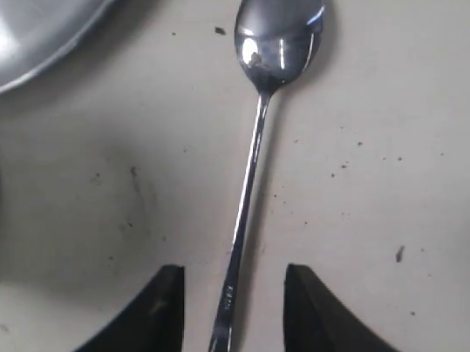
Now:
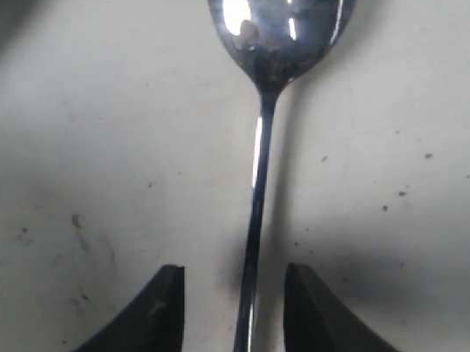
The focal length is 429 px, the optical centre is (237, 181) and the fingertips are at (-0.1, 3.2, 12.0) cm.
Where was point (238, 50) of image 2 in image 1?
[249, 69]
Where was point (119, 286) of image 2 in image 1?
[155, 218]
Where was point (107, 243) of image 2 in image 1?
[152, 187]
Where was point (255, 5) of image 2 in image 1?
[260, 44]
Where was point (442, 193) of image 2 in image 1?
[368, 168]
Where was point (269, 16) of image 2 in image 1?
[268, 51]
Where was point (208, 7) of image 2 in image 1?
[234, 46]
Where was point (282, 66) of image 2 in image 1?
[274, 80]
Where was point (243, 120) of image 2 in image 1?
[247, 114]
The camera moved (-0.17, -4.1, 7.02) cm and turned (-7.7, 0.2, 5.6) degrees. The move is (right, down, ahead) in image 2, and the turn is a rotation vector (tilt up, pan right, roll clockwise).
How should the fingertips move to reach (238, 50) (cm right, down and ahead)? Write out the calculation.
Match in image 1: (249, 69)
Lens distortion: small
Corrected for the turn = (249, 69) rotated by (7.7, -0.2, -5.6) degrees = (234, 4)
Disparity in y = 4 - 50 = -46 px
Pixels from centre = 4 - 181 = -177 px
Depth = (focal length * move down - pixels from centre * move ahead) / disparity = (429 * (-4.1) - (-177) * 7.02) / (-46) = (-1758.9 - (-1242.54)) / (-46) = -516.36 / (-46) = 11.2 cm
Right of the camera = (x - centre x) * depth / focal length = (238 - 237) * 11.2 / 429 = 0.0 cm
Down from the camera = (y - centre y) * depth / focal length = (50 - 181) * 11.2 / 429 = -3.4 cm
Offset = (right, down, depth) - fingertips = (0.0, -3.4, 11.2) - (-0.1, 3.2, 12.0) = (0.1, -6.6, -0.8) cm
Between the fingers? no
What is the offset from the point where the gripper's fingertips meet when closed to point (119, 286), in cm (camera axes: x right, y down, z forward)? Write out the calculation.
Match in image 1: (155, 218)
Lens distortion: small
Corrected for the turn = (155, 218) rotated by (7.7, -0.2, -5.6) degrees = (155, 168)
Disparity in y = 168 - 286 = -118 px
Pixels from centre = 168 - 181 = -13 px
Depth = (focal length * move down - pixels from centre * move ahead) / disparity = (429 * (-4.1) - (-13) * 7.02) / (-118) = (-1758.9 - (-91.26)) / (-118) = -1667.64 / (-118) = 14.1 cm
Right of the camera = (x - centre x) * depth / focal length = (119 - 237) * 14.1 / 429 = -3.9 cm
Down from the camera = (y - centre y) * depth / focal length = (286 - 181) * 14.1 / 429 = 3.5 cm
Offset = (right, down, depth) - fingertips = (-3.9, 3.5, 14.1) - (-0.1, 3.2, 12.0) = (-3.8, 0.3, 2.1) cm
Between the fingers? no
